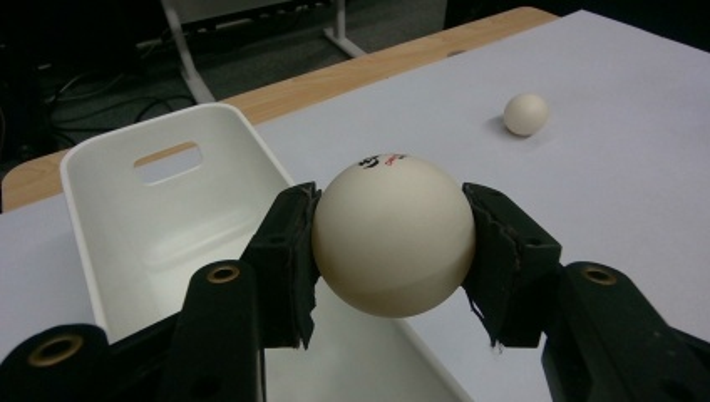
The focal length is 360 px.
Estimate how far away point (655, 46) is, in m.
0.501
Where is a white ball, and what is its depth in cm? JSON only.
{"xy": [526, 113], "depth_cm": 34.0}
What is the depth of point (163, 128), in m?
0.222
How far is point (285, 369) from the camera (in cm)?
21.2
